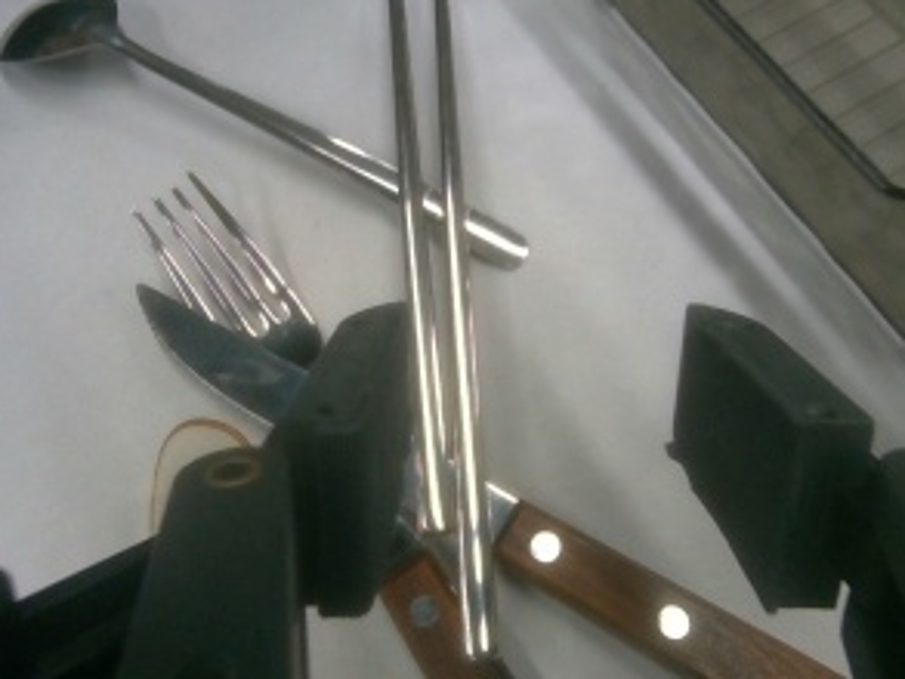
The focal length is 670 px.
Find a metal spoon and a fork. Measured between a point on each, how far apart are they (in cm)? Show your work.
Metal spoon: pixel (69, 26), depth: about 19.5 cm
Fork: pixel (245, 300), depth: about 17.0 cm
Difference across the image: about 10.1 cm
Depth difference = 19.5 - 17.0 = 2.5 cm
Total distance = sqrt(difference across the image^2 + depth difference^2) = sqrt(10.1^2 + 2.5^2) = 10.4 cm
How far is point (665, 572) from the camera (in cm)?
14.0
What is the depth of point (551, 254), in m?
0.169
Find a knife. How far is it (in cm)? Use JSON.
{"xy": [674, 624], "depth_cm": 12.7}
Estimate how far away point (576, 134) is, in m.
0.182
